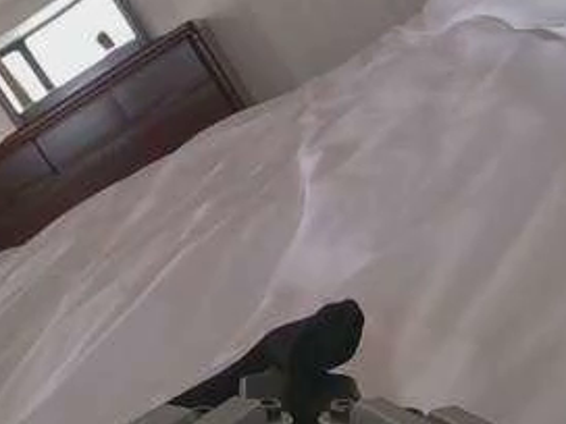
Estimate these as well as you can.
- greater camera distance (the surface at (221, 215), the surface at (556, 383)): surface at (221, 215)
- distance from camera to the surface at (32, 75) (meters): 3.45
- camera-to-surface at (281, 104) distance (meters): 1.43
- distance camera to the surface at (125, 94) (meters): 3.04
